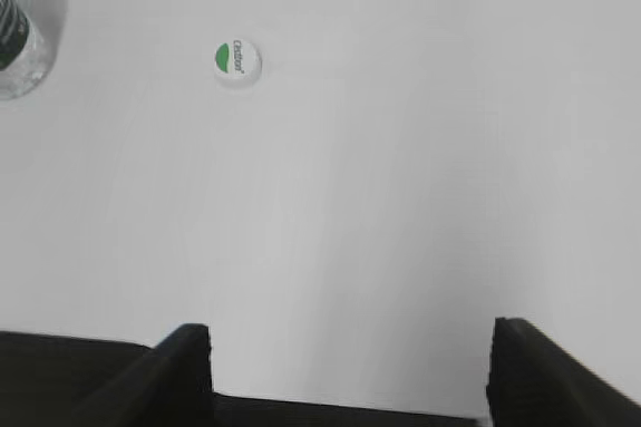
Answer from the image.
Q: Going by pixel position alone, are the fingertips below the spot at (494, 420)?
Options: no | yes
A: no
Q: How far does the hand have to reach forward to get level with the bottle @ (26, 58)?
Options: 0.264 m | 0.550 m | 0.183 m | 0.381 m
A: 0.264 m
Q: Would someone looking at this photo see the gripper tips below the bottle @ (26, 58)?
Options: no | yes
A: yes
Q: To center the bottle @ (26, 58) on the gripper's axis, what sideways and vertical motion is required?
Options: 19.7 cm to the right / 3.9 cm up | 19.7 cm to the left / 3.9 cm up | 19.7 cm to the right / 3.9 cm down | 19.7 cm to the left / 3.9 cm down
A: 19.7 cm to the left / 3.9 cm up
